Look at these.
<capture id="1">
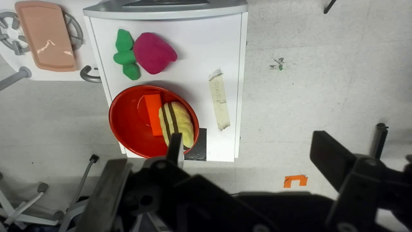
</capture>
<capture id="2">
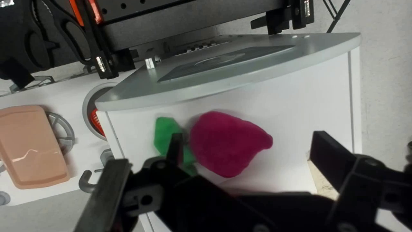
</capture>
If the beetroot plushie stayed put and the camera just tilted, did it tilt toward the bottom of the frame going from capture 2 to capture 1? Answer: yes
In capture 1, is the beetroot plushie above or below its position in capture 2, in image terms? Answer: above
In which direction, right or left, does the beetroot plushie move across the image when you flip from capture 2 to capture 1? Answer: left
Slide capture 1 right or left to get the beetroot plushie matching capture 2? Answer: right
